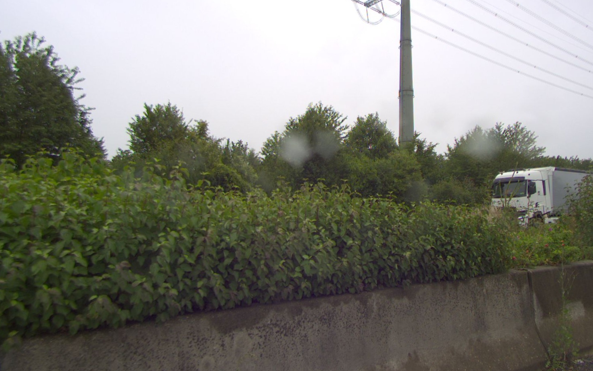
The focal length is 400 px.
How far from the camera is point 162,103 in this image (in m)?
30.4

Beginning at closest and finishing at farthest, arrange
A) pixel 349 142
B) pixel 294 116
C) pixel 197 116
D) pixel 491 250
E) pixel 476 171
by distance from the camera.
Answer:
pixel 491 250
pixel 197 116
pixel 294 116
pixel 349 142
pixel 476 171

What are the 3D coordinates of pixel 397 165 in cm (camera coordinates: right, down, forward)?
(813, -159, 3165)

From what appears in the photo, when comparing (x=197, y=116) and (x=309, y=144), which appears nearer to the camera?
(x=309, y=144)

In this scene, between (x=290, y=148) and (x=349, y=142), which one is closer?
(x=290, y=148)

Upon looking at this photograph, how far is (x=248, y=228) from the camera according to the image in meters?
2.34

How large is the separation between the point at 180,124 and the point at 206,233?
30236mm

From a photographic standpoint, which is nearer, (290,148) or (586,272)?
(586,272)

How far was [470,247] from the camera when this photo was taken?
3.22 meters

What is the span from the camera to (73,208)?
2340mm

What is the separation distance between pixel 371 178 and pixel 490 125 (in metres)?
17.9

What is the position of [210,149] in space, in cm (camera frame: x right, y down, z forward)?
(-524, -213, 2443)

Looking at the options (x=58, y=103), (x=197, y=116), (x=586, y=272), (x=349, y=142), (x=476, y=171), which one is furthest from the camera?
(x=476, y=171)

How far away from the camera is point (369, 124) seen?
4102 centimetres

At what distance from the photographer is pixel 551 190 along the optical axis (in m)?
25.3

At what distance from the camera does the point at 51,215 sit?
2.04 metres

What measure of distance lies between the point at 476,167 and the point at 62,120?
39891 millimetres

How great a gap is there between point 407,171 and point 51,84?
24.2m

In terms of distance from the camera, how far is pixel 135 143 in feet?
98.4

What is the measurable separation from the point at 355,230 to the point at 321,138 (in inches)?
984

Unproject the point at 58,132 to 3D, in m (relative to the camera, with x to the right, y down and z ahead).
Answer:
(-14.25, -3.07, 24.17)

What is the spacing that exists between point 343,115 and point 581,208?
110 feet

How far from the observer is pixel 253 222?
2.69 metres
